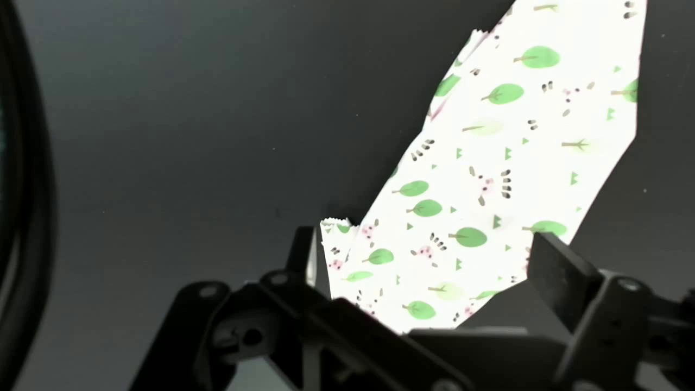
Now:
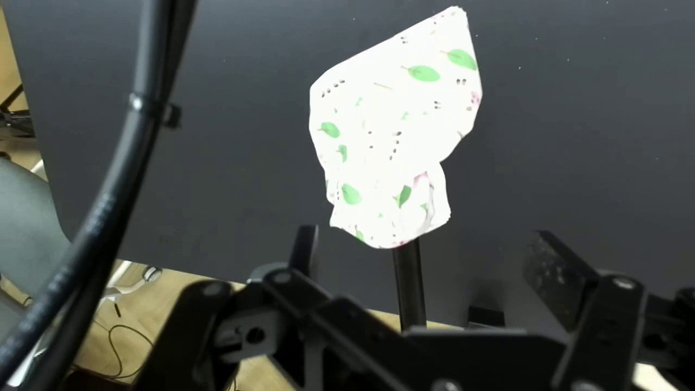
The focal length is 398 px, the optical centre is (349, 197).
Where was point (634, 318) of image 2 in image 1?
on the gripper
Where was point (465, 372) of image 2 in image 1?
on the gripper
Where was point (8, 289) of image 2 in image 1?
out of view
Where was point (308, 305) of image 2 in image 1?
on the gripper
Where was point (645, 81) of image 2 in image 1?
out of view
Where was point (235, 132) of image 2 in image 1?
[150, 292]
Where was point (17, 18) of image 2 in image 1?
out of view
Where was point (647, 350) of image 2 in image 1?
on the gripper
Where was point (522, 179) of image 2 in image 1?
hidden
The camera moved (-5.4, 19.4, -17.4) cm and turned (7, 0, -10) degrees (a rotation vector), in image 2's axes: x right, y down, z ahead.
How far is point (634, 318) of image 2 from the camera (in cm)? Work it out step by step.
In image 1: it moves with the camera, so can't triangulate
Estimated depth ≈ 9.3 cm
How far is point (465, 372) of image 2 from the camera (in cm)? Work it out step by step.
In image 1: it moves with the camera, so can't triangulate
Estimated depth ≈ 8.3 cm
